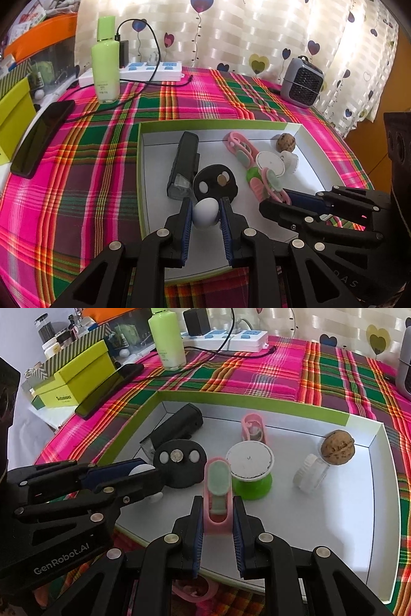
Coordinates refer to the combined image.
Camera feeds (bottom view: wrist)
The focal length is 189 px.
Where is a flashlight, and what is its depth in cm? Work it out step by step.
Pixel: (177, 428)
Opposite edges: (143, 452), (201, 411)
Size in pixels = √((201 − 143)² + (452 − 411)²) = 71 px
True size ≈ 6.7 cm
Depth = focal length × true size ÷ size in pixels = 189 × 6.7 ÷ 71 = 17.8 cm
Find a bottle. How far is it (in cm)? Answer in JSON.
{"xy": [166, 332], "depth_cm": 25.7}
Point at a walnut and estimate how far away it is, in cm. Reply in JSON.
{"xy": [337, 448], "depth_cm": 12.8}
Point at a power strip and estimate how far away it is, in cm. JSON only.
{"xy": [232, 338], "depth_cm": 31.3}
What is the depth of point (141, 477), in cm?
12.2
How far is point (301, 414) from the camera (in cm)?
15.5
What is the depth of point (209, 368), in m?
0.289
